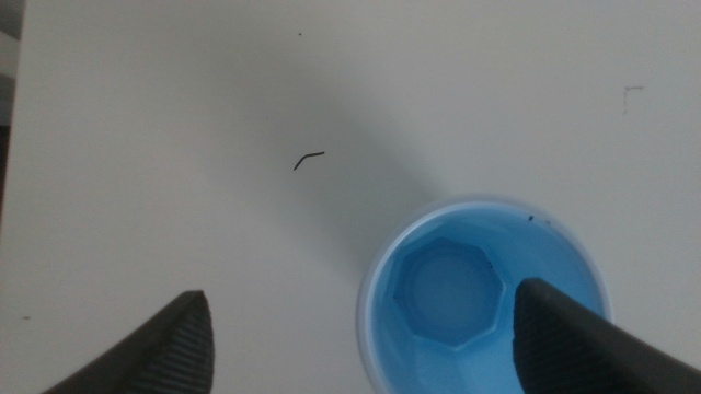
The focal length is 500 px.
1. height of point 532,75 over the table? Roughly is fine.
0 inches.
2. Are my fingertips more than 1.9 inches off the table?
Yep.
